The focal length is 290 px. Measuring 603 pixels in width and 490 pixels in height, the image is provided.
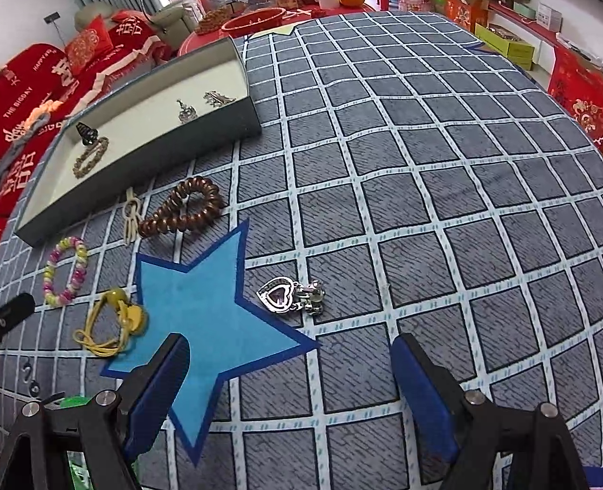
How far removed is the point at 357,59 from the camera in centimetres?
27.0

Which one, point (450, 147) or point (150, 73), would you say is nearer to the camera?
point (450, 147)

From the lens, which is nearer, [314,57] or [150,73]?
[314,57]

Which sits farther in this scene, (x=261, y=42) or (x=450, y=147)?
(x=261, y=42)

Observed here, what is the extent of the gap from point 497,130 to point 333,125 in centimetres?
13.4

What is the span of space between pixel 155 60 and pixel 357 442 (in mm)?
2499

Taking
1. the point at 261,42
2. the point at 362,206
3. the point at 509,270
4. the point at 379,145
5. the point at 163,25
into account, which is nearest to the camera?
the point at 509,270

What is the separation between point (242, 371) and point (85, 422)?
8.6 centimetres

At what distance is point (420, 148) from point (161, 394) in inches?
7.92

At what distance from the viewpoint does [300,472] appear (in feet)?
0.33

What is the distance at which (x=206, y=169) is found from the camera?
214mm

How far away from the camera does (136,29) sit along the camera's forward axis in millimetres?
1402

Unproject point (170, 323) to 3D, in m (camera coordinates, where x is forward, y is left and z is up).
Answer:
(0.152, 0.075, -0.045)

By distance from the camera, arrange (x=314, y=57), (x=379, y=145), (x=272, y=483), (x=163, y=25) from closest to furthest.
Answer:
(x=272, y=483), (x=379, y=145), (x=314, y=57), (x=163, y=25)

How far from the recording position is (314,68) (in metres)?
0.27

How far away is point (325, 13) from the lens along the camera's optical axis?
697mm

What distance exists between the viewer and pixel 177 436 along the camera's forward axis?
11.7 cm

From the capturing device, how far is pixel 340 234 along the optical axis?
0.524 feet

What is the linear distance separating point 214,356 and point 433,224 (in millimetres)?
138

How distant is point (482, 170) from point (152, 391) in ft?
0.70

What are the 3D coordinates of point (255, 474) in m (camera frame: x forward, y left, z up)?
(0.103, 0.020, -0.105)

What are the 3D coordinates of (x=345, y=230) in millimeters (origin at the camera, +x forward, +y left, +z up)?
(160, -24, 8)

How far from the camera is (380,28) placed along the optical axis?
1.042 feet
